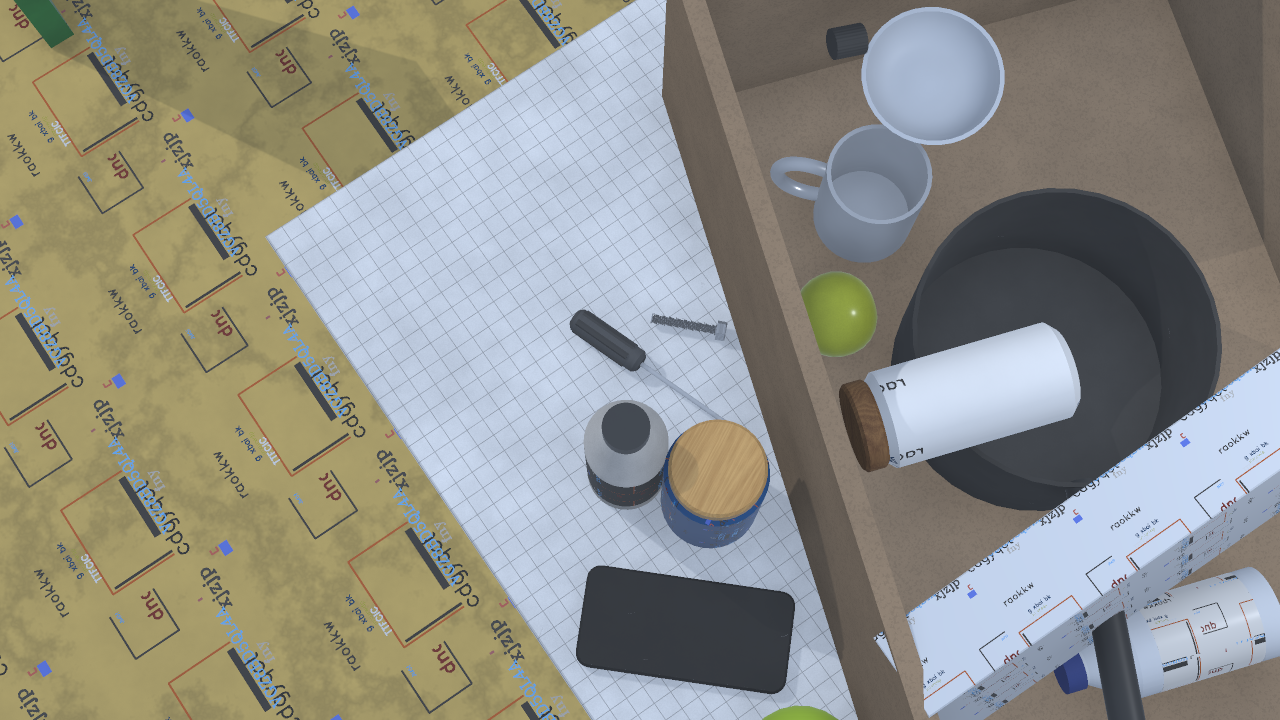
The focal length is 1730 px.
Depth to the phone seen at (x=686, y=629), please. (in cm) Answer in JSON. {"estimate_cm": 117.6}
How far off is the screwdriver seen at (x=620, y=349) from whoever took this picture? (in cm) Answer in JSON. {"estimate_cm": 121.2}
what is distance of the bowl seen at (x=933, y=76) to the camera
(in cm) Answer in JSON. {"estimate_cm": 118.7}
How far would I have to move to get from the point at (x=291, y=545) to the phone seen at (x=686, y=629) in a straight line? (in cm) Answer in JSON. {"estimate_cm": 107.3}
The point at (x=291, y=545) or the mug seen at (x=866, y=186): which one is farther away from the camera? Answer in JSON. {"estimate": "point at (x=291, y=545)"}
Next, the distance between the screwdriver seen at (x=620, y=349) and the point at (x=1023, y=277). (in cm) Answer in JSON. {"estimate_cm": 29.5}
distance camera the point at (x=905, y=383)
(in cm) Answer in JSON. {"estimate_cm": 104.6}
